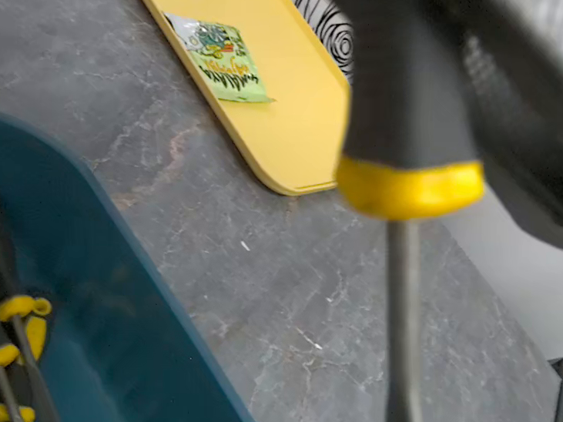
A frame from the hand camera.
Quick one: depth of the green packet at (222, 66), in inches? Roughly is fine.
20 in.
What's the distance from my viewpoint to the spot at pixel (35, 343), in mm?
253 mm.
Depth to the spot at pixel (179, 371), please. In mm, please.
250 mm.
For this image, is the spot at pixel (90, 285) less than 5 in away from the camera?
No.
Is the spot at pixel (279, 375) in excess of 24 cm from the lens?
Yes.
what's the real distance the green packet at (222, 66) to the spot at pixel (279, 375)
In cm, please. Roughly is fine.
29 cm.
